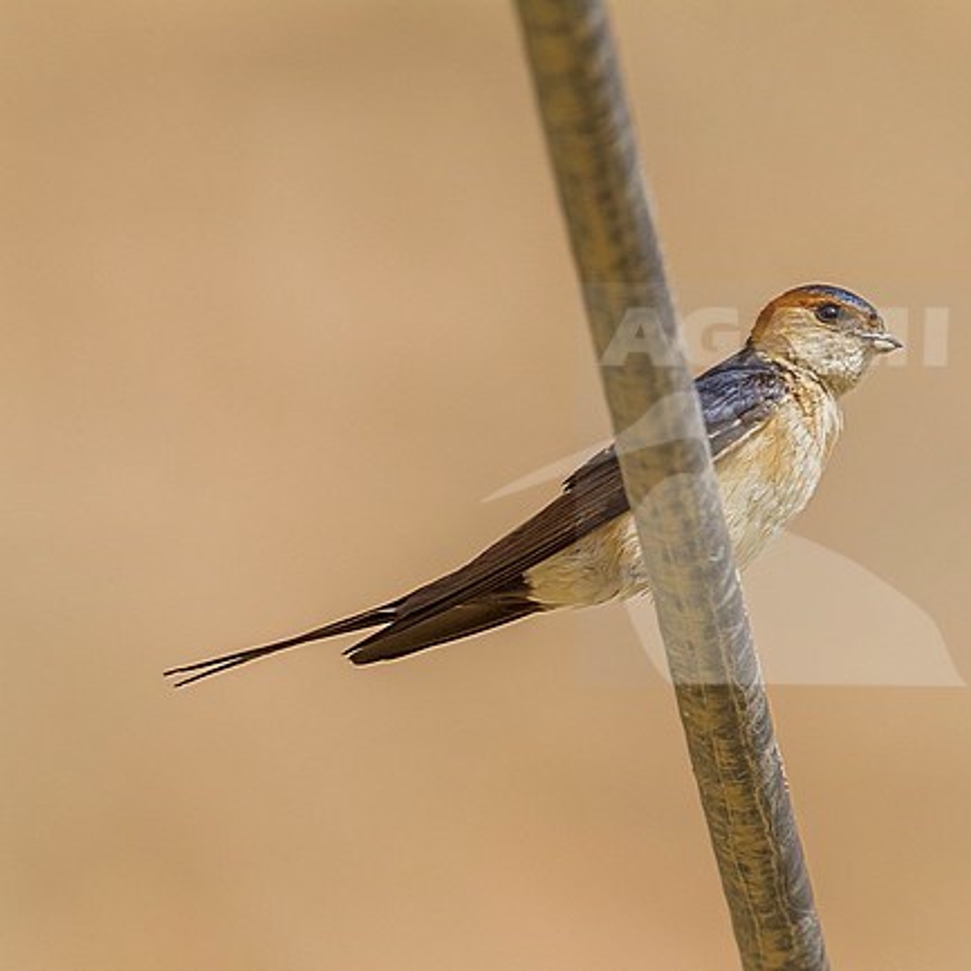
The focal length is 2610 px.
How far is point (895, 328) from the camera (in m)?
0.554
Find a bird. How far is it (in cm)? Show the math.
Pixel: (595, 512)
Edges: (178, 687), (898, 344)
Size in pixels = sqrt((898 - 178)^2 + (687 - 344)^2) = 798 px
True size: about 16.5 cm
Depth = focal length * true size / size in pixels = 2610 * 16.5 / 798 = 54.0 cm
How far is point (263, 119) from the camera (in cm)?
64.8
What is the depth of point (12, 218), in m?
0.660
